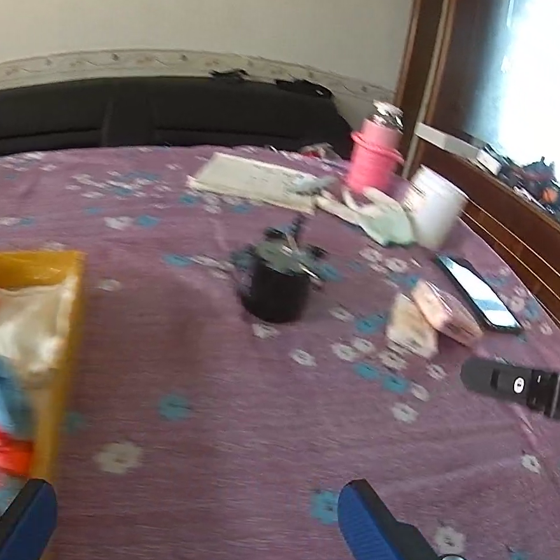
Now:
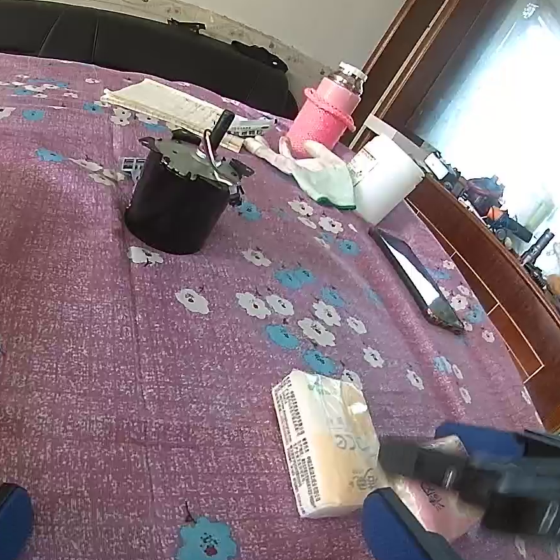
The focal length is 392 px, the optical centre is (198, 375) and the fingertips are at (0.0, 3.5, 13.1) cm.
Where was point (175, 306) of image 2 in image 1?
[292, 363]
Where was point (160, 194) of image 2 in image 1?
[265, 283]
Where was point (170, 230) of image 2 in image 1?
[278, 309]
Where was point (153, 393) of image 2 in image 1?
[288, 422]
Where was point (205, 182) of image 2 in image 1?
[296, 275]
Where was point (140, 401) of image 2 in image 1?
[281, 428]
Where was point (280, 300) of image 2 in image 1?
[363, 342]
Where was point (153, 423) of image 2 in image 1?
[291, 440]
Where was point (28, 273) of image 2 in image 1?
[193, 356]
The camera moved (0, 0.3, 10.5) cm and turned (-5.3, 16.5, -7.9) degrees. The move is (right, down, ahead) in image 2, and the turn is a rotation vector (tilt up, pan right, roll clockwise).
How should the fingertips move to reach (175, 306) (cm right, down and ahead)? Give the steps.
Match in image 1: (292, 363)
Lens distortion: too large to triangulate
Estimated depth ≈ 19.9 cm
Right of the camera = (x - centre x) * depth / focal length = (175 - 198) * 19.9 / 392 = -1.2 cm
Down from the camera = (y - centre y) * depth / focal length = (306 - 375) * 19.9 / 392 = -3.5 cm
Offset = (right, down, depth) - fingertips = (-1.2, -3.5, 19.9) - (0.0, 3.5, 13.1) = (-1.2, -7.0, 6.8) cm
Would closing now pinch that exact spot? no
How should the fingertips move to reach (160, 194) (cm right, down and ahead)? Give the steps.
Match in image 1: (265, 283)
Lens distortion: too large to triangulate
Estimated depth ≈ 20.2 cm
Right of the camera ≈ -2.1 cm
Down from the camera ≈ -10.1 cm
Offset = (right, down, depth) - fingertips = (-2.1, -10.1, 20.2) - (0.0, 3.5, 13.1) = (-2.1, -13.6, 7.1) cm
Would closing now pinch that exact spot? no
